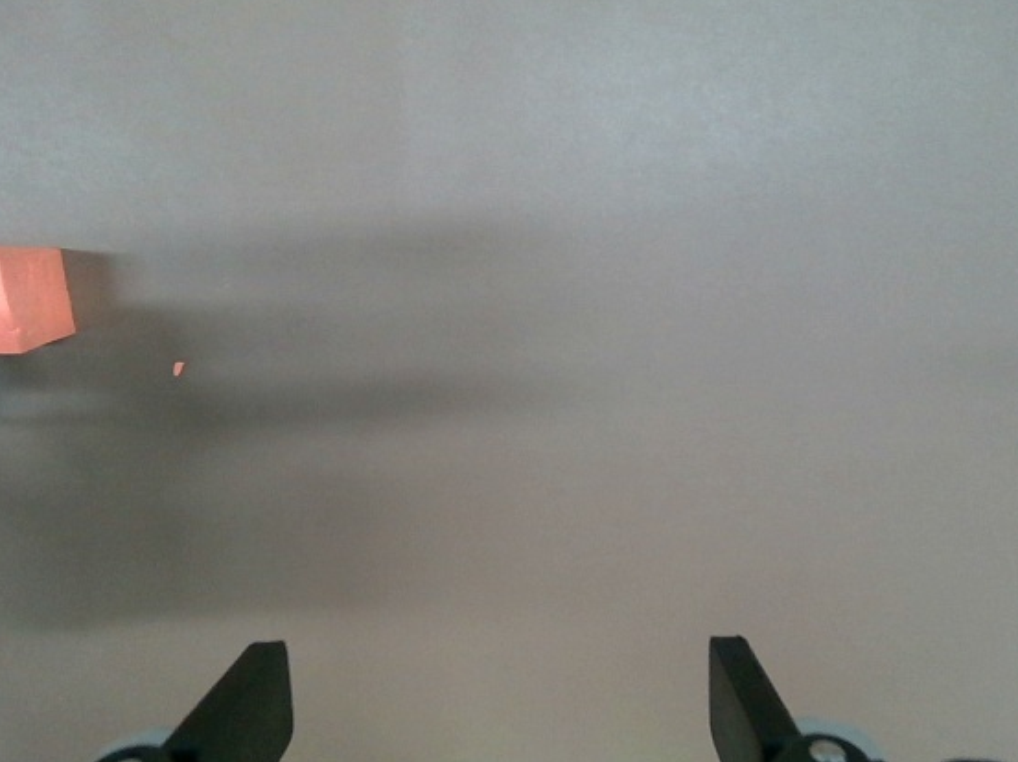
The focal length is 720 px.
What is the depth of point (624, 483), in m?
0.560
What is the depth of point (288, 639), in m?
0.605
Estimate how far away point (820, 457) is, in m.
0.554
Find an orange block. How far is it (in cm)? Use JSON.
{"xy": [13, 308], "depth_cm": 45.6}
